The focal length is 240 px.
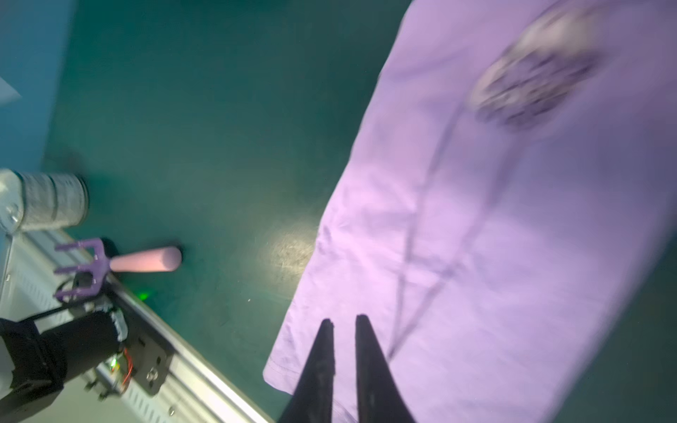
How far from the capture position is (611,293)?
0.557ft

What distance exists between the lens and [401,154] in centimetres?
21.0

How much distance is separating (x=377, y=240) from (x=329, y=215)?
0.170 ft

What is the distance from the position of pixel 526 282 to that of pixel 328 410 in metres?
0.19

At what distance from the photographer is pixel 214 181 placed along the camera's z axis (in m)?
0.28

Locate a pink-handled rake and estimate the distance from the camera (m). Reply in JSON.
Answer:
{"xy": [139, 261], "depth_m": 0.289}

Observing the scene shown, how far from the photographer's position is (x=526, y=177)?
184 millimetres

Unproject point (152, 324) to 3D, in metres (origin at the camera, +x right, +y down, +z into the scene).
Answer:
(-0.248, 0.157, 0.315)

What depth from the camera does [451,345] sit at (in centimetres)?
20.2

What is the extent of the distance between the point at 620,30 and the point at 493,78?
0.08 m

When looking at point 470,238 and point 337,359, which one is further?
point 337,359

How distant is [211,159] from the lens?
0.910 ft

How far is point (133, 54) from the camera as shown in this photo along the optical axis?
0.32 meters

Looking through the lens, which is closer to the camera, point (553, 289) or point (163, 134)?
point (553, 289)

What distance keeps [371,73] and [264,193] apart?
0.15m

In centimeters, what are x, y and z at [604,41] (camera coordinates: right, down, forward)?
(18.7, -10.4, 16.7)

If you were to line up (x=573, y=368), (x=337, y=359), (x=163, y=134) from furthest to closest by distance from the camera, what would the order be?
1. (x=163, y=134)
2. (x=337, y=359)
3. (x=573, y=368)

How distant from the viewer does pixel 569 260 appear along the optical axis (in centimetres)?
17.7

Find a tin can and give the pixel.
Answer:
(43, 199)
